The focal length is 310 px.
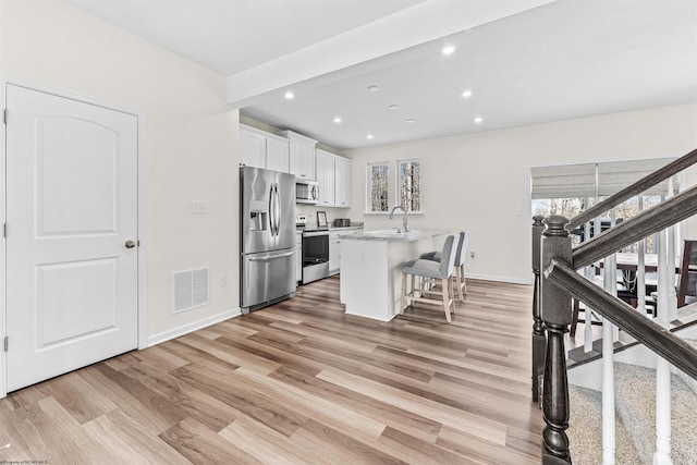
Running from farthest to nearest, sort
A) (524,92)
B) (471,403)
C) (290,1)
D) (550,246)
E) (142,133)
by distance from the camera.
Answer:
(524,92)
(142,133)
(290,1)
(471,403)
(550,246)

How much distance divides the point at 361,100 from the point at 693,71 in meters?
3.53

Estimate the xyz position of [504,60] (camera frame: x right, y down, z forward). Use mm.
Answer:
(1518, -1671, 3000)

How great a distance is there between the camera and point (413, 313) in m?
3.61

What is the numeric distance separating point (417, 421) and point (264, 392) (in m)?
0.98

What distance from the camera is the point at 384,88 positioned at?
366 centimetres

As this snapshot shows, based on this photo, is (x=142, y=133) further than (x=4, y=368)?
Yes

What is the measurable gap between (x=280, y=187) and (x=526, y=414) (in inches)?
132

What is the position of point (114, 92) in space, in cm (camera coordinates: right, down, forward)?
(-190, -114, 251)

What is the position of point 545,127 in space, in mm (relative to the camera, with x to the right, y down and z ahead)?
(3167, -1684, 4977)

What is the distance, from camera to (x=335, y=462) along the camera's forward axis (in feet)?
4.77

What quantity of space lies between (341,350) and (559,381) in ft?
6.47

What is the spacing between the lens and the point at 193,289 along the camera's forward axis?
3.11 meters

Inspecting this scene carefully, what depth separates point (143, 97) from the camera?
8.82 ft

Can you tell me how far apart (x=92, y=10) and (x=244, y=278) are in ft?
8.70

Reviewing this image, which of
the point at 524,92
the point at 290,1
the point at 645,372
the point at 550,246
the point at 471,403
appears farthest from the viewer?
the point at 524,92

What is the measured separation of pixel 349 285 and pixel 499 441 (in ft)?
7.30

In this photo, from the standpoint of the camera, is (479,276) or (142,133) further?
(479,276)

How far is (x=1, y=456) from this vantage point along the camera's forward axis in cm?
149

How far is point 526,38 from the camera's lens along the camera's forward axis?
8.59ft

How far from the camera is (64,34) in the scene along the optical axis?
7.34 ft

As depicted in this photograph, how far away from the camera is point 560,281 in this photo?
0.81m

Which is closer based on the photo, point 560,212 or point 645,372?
point 645,372
